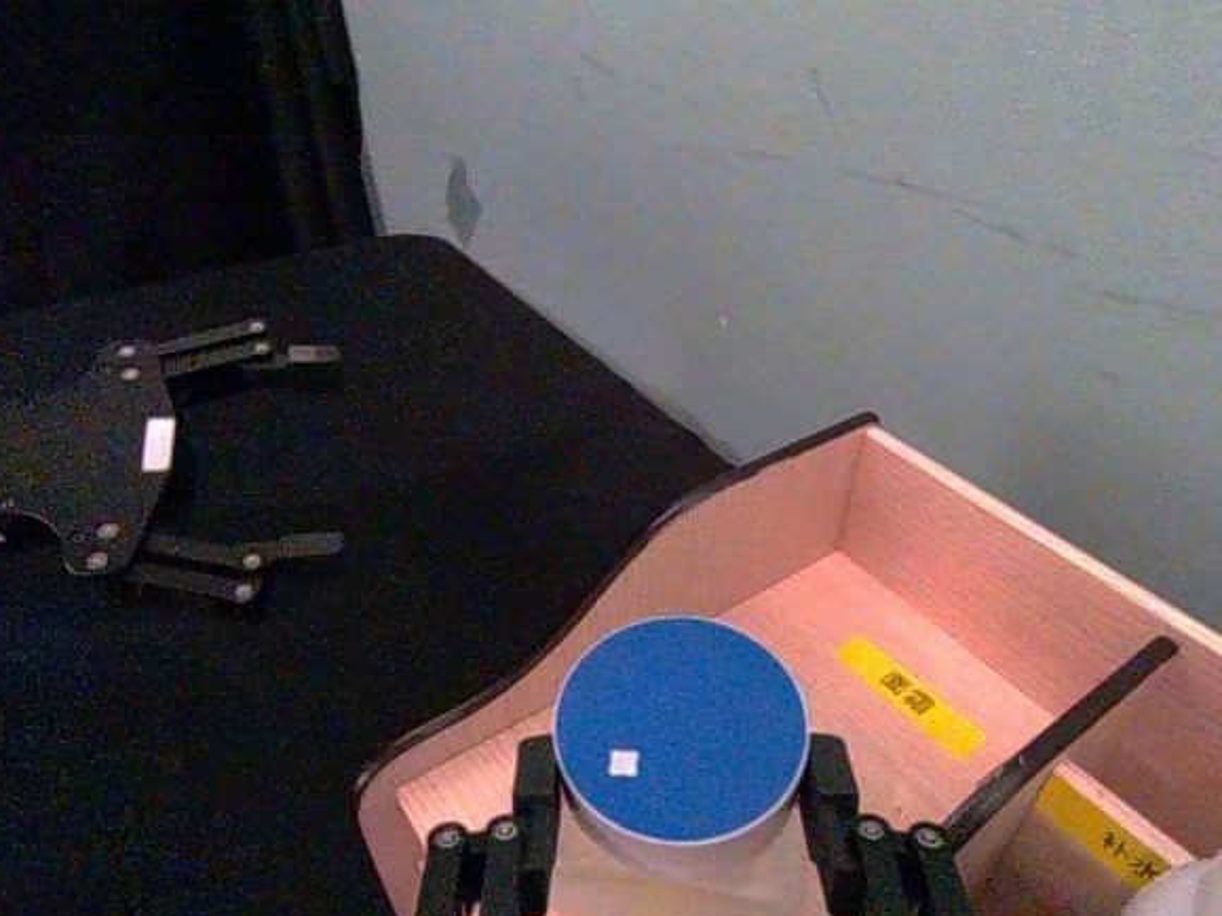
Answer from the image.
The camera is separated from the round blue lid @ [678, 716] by 6 in.
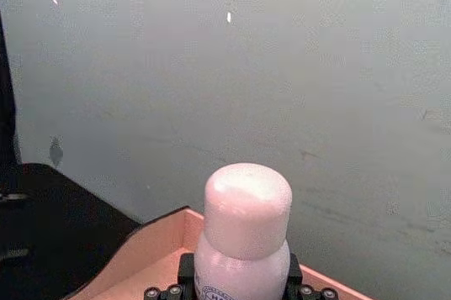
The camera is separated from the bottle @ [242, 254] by 5 in.
